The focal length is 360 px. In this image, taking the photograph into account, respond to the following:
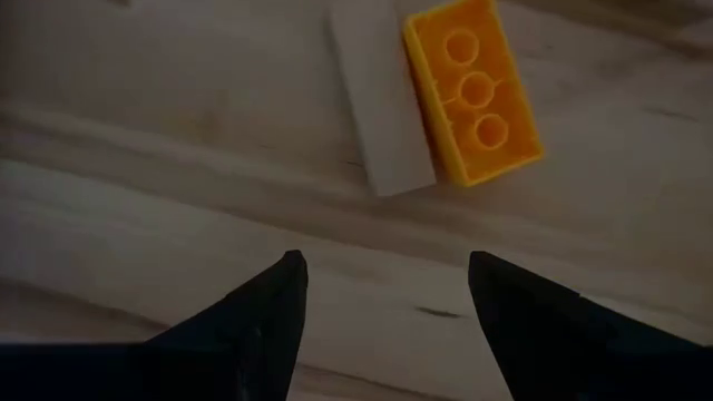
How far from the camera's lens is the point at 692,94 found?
160 millimetres

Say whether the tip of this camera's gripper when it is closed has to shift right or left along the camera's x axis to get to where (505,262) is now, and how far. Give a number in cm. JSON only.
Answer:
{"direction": "right", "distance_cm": 2.8}

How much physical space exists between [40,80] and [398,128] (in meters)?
0.143

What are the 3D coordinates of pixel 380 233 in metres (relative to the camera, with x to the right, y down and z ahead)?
(0.009, 0.013, 0.157)

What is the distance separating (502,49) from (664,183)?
105mm

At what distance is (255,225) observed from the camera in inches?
6.01

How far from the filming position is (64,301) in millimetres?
150

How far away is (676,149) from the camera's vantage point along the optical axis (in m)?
0.162

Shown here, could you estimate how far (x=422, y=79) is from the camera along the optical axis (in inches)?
5.22

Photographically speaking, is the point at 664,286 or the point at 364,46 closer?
the point at 364,46

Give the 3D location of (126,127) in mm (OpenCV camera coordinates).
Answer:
(-94, -31, 145)

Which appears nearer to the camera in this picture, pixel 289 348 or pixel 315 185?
pixel 289 348

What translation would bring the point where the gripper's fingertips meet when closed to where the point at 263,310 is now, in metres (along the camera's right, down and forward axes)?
(-0.028, 0.001, -0.041)

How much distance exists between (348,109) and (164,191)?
0.083 metres

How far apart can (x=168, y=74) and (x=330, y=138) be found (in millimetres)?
70

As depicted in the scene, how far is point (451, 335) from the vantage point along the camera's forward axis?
0.538 feet

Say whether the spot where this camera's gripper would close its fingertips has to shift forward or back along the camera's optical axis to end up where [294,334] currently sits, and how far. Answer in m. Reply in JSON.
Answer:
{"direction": "back", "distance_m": 0.018}

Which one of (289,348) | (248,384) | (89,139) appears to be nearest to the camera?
(248,384)

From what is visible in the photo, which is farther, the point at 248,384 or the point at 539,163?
the point at 539,163

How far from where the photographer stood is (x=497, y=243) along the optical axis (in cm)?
16.1

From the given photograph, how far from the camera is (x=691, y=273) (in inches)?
6.67

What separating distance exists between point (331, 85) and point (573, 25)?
10.7 cm

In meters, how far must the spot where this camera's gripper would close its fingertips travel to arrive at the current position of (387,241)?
0.048

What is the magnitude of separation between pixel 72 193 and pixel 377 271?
0.130 m

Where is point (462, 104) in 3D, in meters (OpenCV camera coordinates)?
(0.038, -0.036, 0.131)

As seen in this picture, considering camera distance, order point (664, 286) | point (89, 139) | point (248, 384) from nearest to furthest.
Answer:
point (248, 384) < point (89, 139) < point (664, 286)

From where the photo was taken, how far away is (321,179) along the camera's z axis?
152 millimetres
